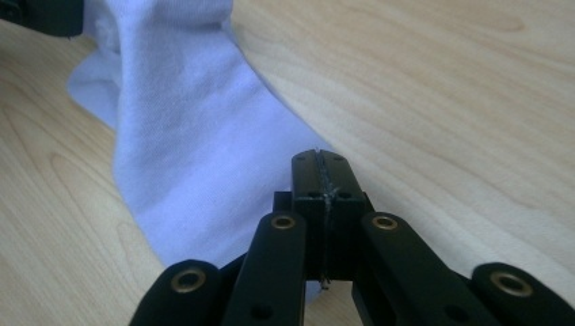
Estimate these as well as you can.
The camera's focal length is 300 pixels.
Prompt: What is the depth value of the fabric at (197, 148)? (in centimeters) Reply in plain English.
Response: The fabric at (197, 148) sits 14.6 cm from the camera.

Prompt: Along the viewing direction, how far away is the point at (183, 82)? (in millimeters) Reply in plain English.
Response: The depth of the point at (183, 82) is 152 mm.

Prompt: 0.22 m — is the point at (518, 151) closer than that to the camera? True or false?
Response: true

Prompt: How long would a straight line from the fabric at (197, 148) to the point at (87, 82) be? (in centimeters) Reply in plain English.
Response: Taking depth into account, the fabric at (197, 148) and the point at (87, 82) are 8.6 cm apart.

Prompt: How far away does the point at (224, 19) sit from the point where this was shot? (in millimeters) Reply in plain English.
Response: In this image, the depth of the point at (224, 19) is roughly 159 mm.

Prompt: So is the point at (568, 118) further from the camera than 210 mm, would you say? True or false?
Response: false

